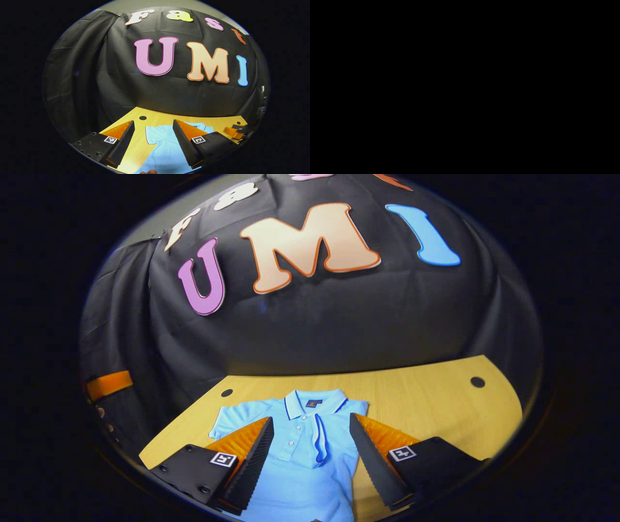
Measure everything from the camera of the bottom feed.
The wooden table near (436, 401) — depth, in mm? ~261 mm
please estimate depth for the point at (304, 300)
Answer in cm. ~40 cm
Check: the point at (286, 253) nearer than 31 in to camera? yep
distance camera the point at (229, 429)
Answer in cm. ~32 cm
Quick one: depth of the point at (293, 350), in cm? ~50 cm
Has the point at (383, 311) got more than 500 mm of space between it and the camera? nope
